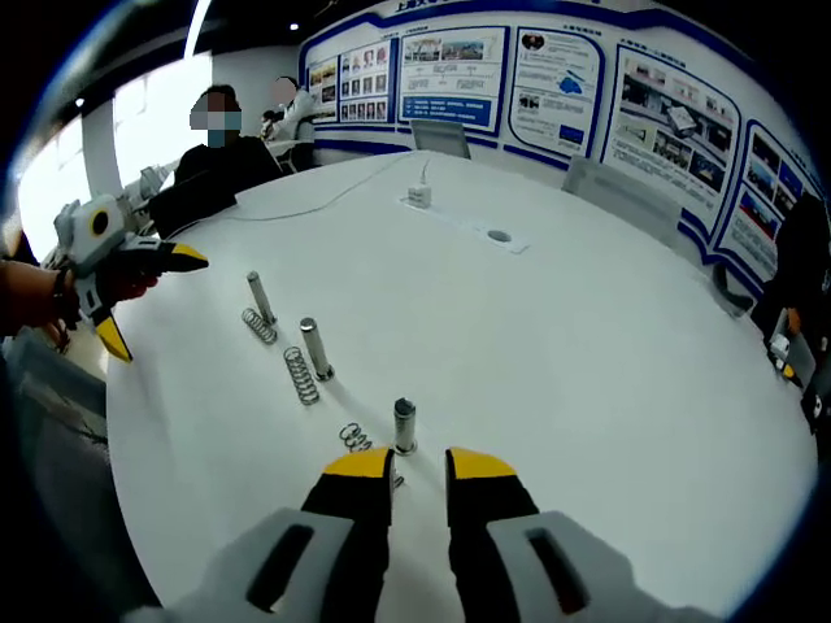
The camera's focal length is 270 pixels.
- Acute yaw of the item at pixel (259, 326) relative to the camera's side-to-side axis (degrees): 34
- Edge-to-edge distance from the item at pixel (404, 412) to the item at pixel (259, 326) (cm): 14.7
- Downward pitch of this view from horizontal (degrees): 42
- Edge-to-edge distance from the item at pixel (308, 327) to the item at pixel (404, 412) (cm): 7.5
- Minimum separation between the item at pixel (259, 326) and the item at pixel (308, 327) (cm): 6.2
